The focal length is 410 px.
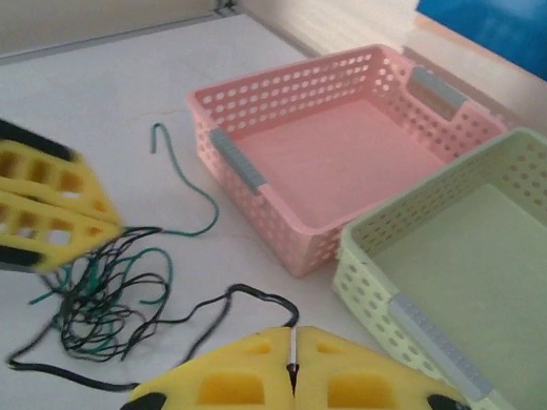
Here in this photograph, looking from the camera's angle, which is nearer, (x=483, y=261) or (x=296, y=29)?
(x=483, y=261)

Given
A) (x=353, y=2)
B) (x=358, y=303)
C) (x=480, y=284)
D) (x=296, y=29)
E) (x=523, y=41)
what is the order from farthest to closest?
(x=296, y=29), (x=353, y=2), (x=523, y=41), (x=480, y=284), (x=358, y=303)

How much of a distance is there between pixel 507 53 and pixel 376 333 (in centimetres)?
35.0

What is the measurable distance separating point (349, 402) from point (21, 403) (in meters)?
0.304

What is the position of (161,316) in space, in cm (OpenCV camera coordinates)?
(-9.1, 9.2, 34.2)

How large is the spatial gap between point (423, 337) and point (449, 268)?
0.512 ft

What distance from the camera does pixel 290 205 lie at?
43.4 centimetres

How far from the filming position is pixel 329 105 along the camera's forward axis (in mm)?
553

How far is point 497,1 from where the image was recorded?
0.439m

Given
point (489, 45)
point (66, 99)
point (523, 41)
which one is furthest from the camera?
point (66, 99)

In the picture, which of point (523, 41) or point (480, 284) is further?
point (523, 41)

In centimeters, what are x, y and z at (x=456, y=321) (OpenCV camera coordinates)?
(16.4, 10.4, 36.4)

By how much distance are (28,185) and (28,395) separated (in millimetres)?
206

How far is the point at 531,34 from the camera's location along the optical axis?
42.5 centimetres

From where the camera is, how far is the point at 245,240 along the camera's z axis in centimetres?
40.2

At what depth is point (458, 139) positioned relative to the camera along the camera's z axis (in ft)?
1.593

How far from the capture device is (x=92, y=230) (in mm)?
182

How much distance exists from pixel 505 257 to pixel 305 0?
0.489 metres

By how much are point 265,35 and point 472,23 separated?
33.5 centimetres

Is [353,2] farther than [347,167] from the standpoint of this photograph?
Yes

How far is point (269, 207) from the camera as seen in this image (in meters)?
0.358

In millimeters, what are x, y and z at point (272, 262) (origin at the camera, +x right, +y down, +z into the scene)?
(0, 54, 389)

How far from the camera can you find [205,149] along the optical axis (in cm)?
44.1
